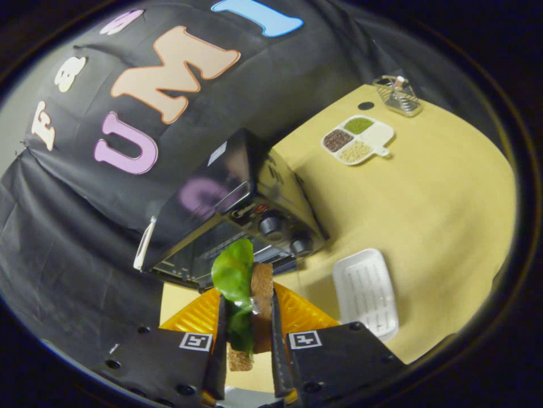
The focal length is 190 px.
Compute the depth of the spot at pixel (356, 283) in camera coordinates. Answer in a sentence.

In this image, the depth of the spot at pixel (356, 283) is roughly 0.240 m.

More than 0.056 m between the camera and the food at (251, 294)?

yes

